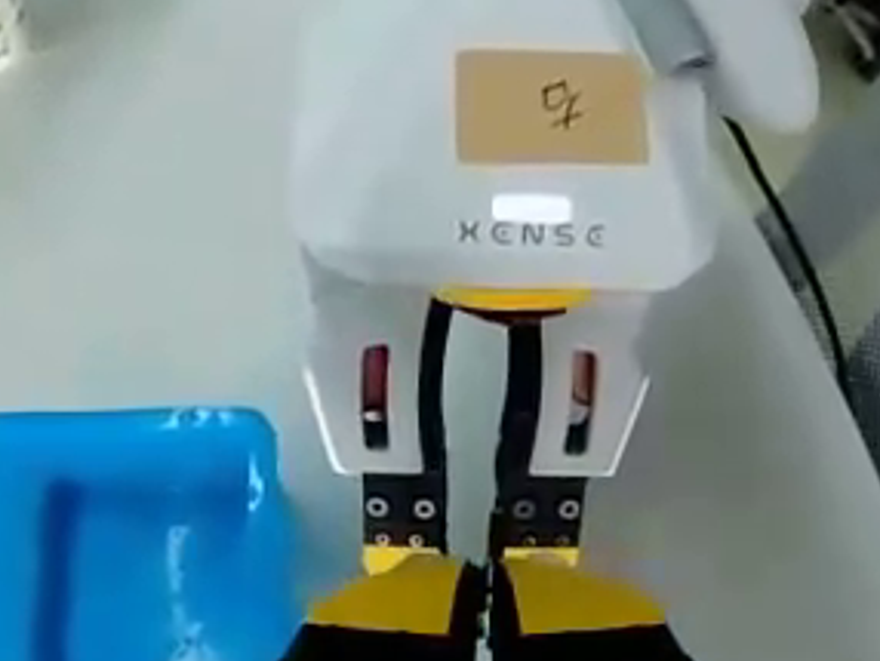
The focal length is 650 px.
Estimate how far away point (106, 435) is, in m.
0.189
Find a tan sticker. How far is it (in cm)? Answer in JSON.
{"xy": [524, 102], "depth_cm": 8.0}
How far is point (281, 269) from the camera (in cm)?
30.0
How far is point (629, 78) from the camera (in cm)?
8.1
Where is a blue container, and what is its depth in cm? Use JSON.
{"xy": [115, 570], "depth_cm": 19.7}
